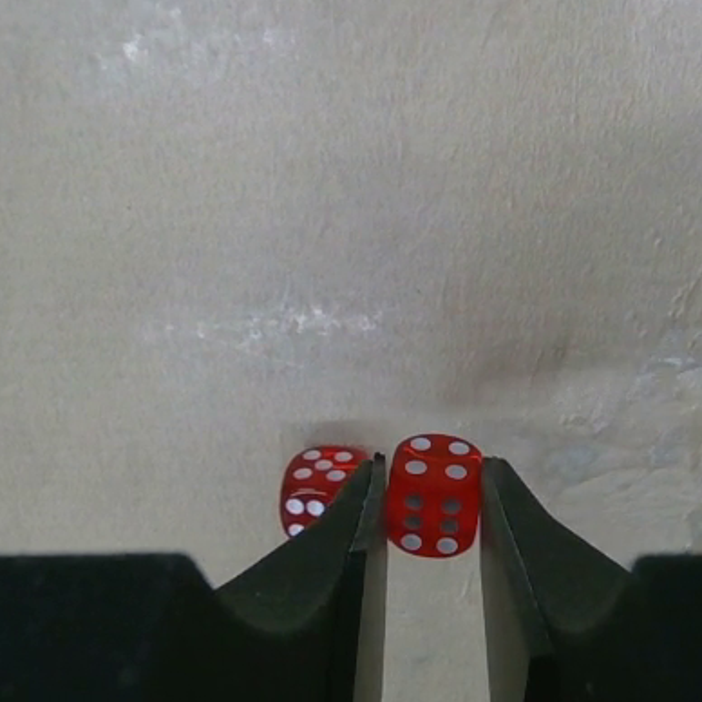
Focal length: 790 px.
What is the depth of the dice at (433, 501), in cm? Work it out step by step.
Physical span ≈ 2.1 cm
Edges: (433, 435), (433, 556)
Span in the image = 556 − 435 = 121 px
Depth = focal length × physical span / span in the image = 790 × 2.1 / 121 = 13.7 cm
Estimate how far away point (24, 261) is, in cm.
18.2
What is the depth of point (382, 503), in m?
0.112
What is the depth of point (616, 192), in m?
0.162
